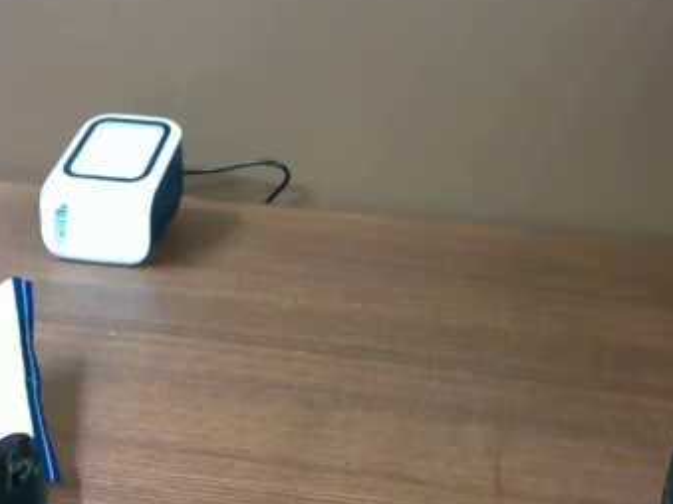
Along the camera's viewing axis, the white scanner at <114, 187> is 19.7 inches out.
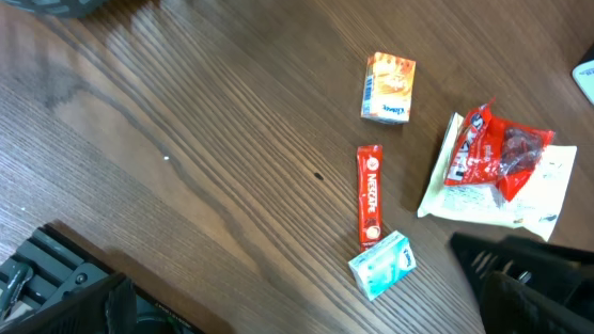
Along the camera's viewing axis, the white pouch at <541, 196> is 17.1 inches out.
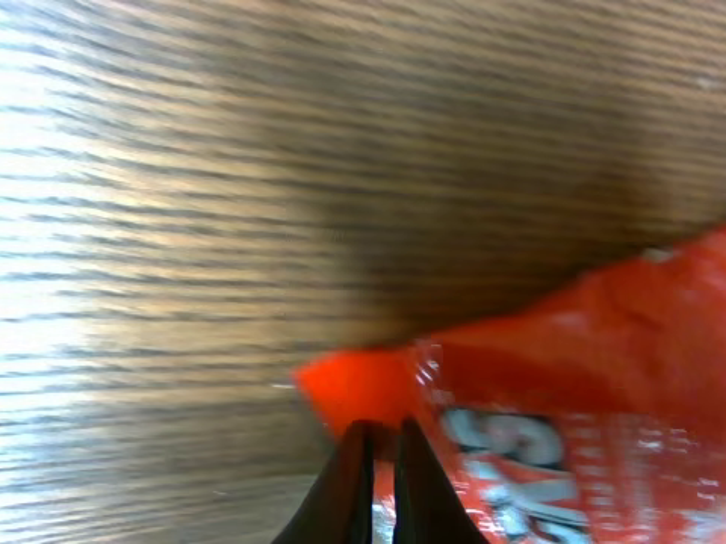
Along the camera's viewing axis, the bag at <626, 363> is 3.9 inches out.
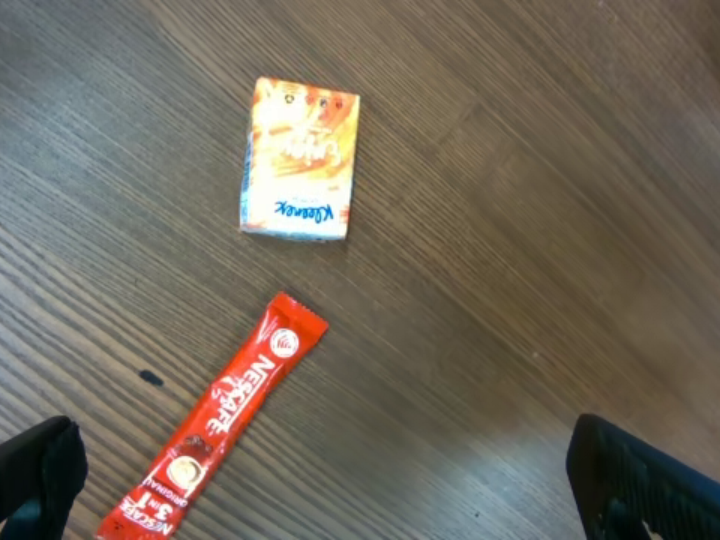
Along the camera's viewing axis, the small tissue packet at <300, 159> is 9.4 inches out.
